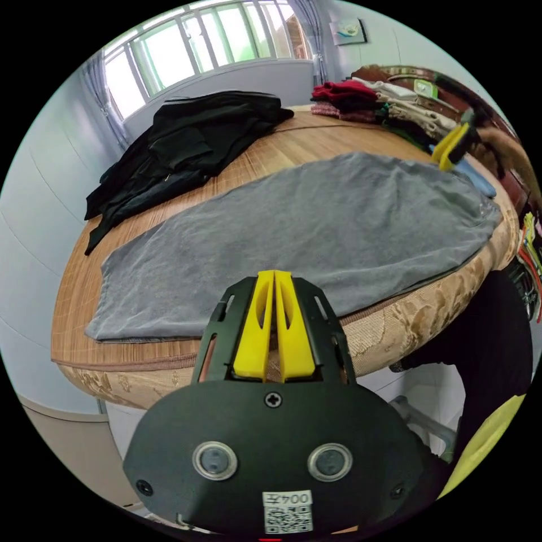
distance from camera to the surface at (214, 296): 10.5 inches
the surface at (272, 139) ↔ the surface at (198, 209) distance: 25.1 inches
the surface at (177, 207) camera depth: 18.4 inches
